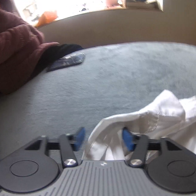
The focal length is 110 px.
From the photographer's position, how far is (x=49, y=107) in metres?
0.259

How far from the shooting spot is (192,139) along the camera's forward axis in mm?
121

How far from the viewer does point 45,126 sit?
222 millimetres

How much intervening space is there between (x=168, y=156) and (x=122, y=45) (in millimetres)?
445

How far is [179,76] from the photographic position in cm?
24.4

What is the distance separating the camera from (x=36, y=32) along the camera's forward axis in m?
0.425

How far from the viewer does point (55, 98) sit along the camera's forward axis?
27.5 cm

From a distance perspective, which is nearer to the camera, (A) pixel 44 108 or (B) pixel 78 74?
(A) pixel 44 108

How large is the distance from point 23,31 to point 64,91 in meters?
0.353

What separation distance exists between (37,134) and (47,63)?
34.7cm

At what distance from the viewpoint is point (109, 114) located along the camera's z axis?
0.697ft

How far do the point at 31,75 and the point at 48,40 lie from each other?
0.861 meters

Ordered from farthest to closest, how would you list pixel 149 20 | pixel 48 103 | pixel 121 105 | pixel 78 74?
pixel 149 20, pixel 78 74, pixel 48 103, pixel 121 105

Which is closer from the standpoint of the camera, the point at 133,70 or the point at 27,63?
the point at 133,70

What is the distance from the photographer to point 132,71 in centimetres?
29.1

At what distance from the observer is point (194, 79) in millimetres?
225

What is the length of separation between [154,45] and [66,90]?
1.291 feet

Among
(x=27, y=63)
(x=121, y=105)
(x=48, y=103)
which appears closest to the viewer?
(x=121, y=105)

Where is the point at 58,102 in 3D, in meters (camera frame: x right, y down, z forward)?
(-0.098, 0.011, 0.263)

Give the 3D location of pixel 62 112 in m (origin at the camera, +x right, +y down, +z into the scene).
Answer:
(-0.080, 0.032, 0.239)

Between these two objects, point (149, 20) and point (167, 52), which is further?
point (149, 20)

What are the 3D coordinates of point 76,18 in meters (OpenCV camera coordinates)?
(-0.226, -0.789, 0.880)

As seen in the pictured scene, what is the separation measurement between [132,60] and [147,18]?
0.893 m
